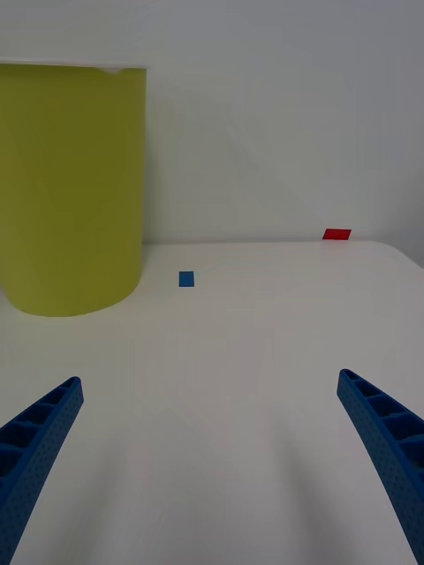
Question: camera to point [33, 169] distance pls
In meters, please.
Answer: 0.271

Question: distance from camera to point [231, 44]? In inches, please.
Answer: 15.9

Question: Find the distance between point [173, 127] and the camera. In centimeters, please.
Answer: 44.2

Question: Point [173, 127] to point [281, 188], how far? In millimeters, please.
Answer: 174

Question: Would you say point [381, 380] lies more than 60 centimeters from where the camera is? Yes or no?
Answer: no

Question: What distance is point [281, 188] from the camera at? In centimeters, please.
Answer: 50.6

